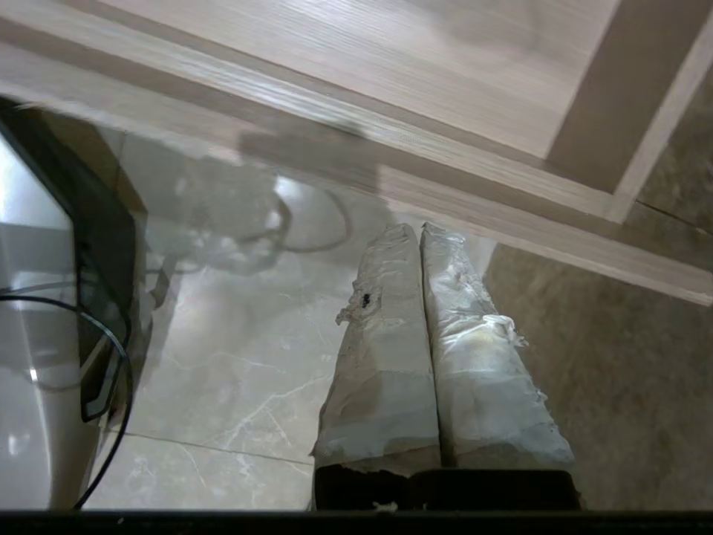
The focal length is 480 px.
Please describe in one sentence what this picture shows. Two gripper fingers wrapped in worn, pale tape extend over a tiled floor beside a light wood-grained panel, with a silver and black object and a dark cable at the left.
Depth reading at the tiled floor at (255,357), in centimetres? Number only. 83.7
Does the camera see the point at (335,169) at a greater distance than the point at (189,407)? Nope
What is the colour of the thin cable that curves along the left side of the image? The cable is black.
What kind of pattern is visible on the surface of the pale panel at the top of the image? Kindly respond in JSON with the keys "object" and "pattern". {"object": "pale panel", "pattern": "wood grain"}
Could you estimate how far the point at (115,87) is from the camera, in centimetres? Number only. 23.7
